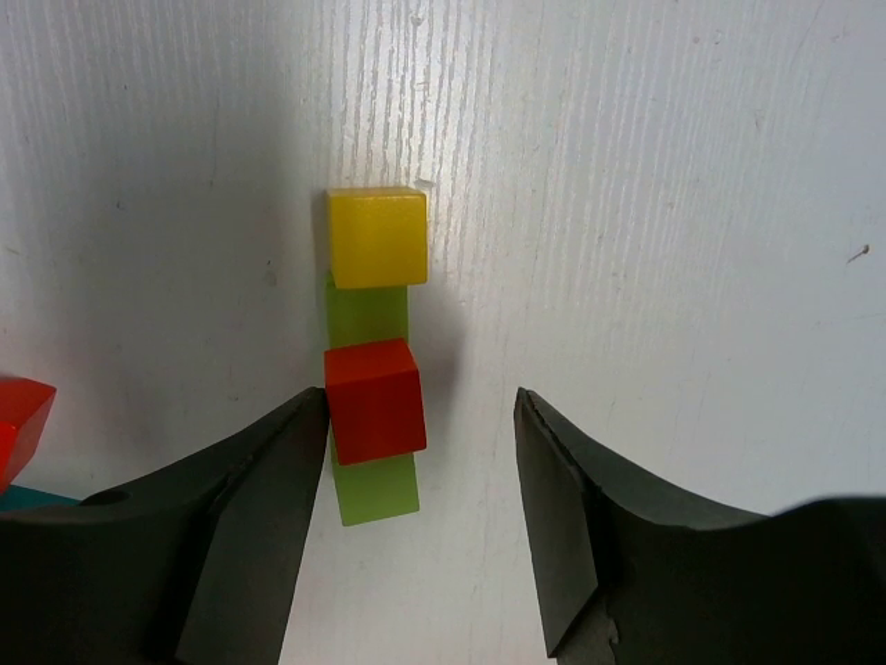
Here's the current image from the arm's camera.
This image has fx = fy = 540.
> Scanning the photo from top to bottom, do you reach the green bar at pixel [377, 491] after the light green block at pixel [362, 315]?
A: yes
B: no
A
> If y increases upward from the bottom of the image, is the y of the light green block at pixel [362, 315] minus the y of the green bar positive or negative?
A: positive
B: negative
A
